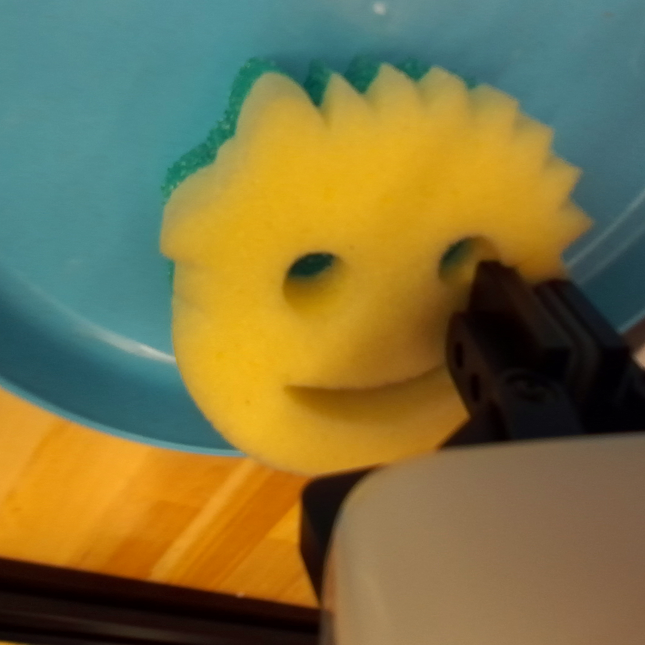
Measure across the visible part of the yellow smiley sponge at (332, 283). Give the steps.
Physical size: about 9.5 cm
Opposite edges: (228, 440), (465, 85)
Size in the image = sqrt((465 - 228)^2 + (440 - 85)^2) = 427 px
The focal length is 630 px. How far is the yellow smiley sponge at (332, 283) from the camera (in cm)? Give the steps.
Depth = focal length * physical size / size in the image = 630 * 9.5 / 427 = 14.0 cm
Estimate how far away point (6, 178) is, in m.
0.150
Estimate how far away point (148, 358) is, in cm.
18.8
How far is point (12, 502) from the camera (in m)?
0.221
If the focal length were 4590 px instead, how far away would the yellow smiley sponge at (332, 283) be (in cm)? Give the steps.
Depth = focal length * physical size / size in the image = 4590 * 9.5 / 427 = 102.1 cm
